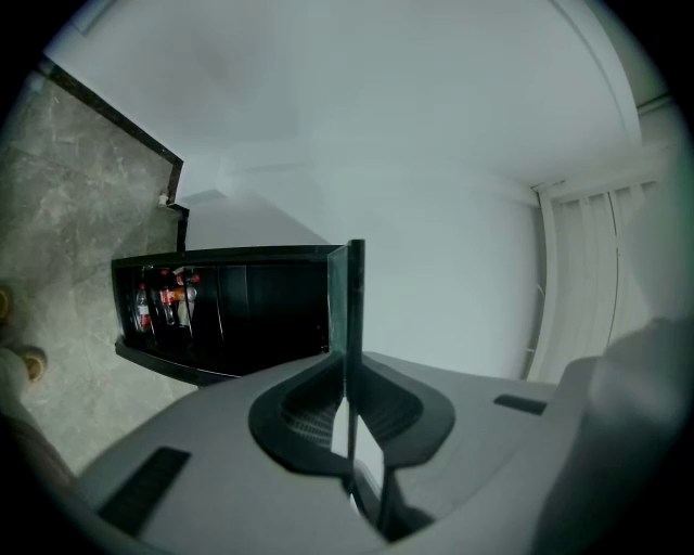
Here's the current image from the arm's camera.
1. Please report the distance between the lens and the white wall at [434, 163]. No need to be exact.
77cm
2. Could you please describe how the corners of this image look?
The corners are dark, as the wide-angle lens gives the picture a rounded edge.
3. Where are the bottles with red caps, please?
Inside the black cabinet or shelf
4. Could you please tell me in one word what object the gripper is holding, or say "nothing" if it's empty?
Nothing
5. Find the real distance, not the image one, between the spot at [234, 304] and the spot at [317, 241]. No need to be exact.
49cm
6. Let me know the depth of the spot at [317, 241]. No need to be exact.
76cm
